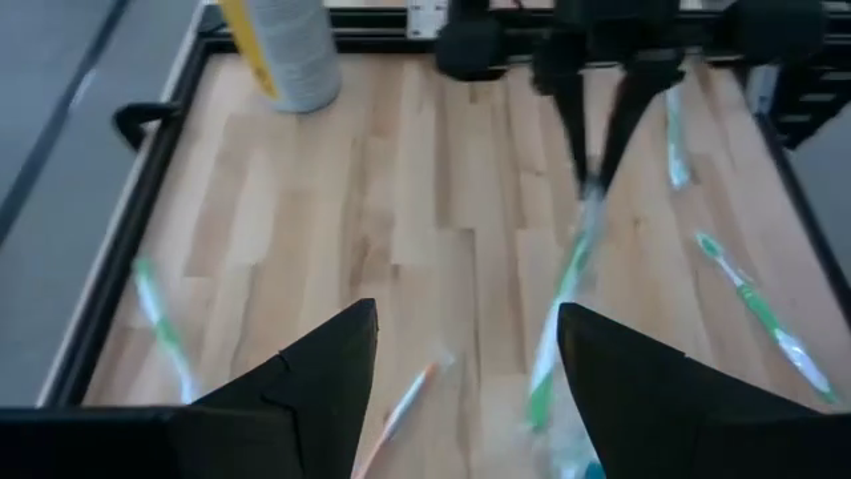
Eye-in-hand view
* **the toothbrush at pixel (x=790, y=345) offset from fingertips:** right: 32.9 cm, then down: 17.1 cm, then forward: 24.9 cm
